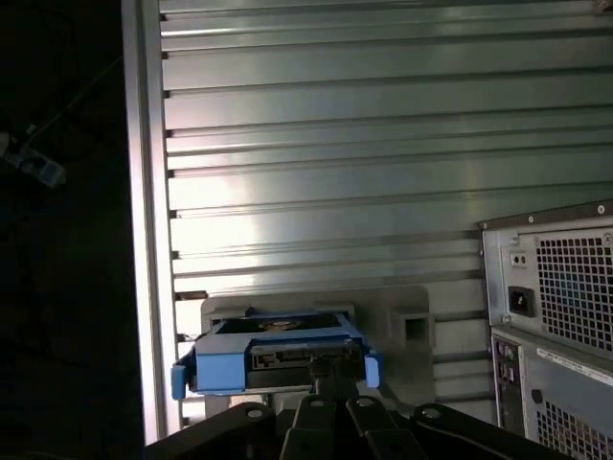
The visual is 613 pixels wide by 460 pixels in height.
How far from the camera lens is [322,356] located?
0.214m

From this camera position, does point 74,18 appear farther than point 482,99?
Yes

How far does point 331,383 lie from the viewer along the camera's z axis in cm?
13.1

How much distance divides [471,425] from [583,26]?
0.460 metres

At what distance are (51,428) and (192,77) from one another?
4.175 ft

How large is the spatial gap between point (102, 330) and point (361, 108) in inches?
44.28

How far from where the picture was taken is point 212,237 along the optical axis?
366 mm

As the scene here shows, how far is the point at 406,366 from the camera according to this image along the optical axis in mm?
361

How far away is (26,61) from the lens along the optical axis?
1177 millimetres

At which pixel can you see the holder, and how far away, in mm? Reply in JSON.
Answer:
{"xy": [407, 327], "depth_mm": 347}

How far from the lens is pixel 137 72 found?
14.47 inches

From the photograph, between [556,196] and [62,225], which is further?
[62,225]

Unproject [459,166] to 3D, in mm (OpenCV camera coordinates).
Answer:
(153, -68, 377)

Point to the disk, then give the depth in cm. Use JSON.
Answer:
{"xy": [273, 357], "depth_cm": 21.2}

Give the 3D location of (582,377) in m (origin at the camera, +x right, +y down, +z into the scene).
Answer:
(0.181, 0.093, 0.245)

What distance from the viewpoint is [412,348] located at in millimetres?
362

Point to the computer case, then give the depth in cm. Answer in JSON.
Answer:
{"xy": [556, 327], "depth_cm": 28.8}

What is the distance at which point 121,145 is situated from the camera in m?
1.185

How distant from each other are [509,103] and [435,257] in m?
0.174

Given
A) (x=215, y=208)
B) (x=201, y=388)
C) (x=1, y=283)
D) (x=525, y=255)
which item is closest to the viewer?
(x=201, y=388)
